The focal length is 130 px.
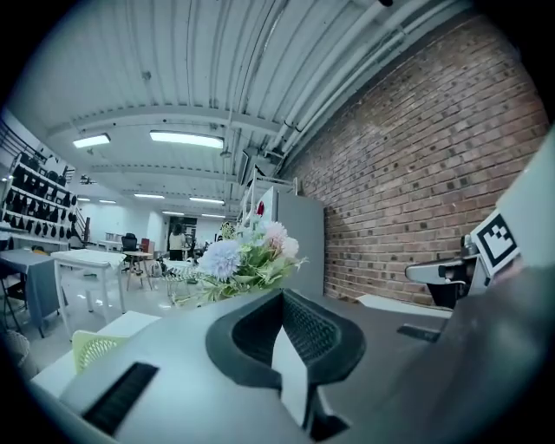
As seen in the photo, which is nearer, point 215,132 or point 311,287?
point 311,287

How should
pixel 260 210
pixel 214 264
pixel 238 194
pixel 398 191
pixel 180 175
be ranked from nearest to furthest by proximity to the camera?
pixel 214 264 → pixel 398 191 → pixel 260 210 → pixel 180 175 → pixel 238 194

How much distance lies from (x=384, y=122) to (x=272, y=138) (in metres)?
1.577

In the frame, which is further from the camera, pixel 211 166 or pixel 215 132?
pixel 211 166

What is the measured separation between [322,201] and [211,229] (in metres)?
3.623

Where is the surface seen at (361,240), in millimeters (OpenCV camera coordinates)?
(613, 126, 896)

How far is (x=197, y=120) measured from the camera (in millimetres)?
1401

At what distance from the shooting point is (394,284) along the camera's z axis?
2.018 feet

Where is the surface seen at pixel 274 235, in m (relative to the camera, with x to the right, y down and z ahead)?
(-0.011, 0.024, 0.271)

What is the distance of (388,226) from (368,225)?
14.5cm

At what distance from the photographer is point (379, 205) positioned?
0.776 metres

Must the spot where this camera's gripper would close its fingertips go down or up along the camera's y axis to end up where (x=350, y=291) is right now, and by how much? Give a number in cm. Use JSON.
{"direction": "down", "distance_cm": 49.2}

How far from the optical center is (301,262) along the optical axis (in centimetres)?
28.1

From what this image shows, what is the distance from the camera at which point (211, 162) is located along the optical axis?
2760mm

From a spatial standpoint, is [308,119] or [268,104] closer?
[308,119]

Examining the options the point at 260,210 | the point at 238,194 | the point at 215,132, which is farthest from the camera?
the point at 238,194

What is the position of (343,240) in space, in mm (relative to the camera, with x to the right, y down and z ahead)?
(546, 143, 1053)

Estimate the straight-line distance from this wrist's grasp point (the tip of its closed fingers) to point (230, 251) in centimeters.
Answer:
10.4

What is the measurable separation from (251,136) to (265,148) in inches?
15.49

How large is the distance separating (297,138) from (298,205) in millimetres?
1121

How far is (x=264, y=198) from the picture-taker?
1.197 metres

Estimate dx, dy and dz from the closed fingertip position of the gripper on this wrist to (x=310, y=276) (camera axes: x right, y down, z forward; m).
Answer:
(0.259, 0.399, 0.964)

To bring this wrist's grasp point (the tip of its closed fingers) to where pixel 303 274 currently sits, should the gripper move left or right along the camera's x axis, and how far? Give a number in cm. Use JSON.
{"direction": "right", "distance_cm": 19.3}

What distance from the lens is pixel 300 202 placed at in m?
1.125

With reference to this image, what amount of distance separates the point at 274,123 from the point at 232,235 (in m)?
2.190

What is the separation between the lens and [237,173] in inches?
126.43

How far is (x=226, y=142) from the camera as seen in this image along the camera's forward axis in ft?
6.752
